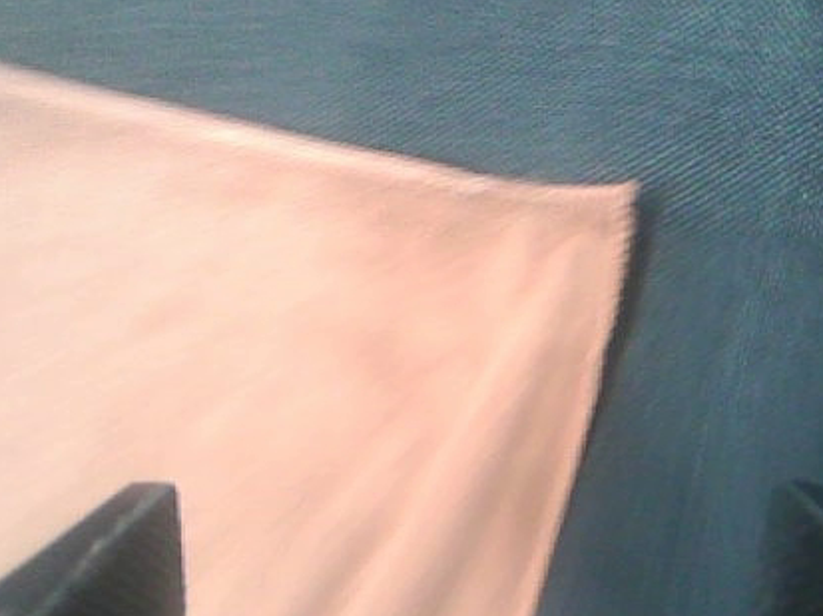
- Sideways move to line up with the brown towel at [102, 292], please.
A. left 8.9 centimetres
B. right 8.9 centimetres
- A
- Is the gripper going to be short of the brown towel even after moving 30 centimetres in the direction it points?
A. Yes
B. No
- B
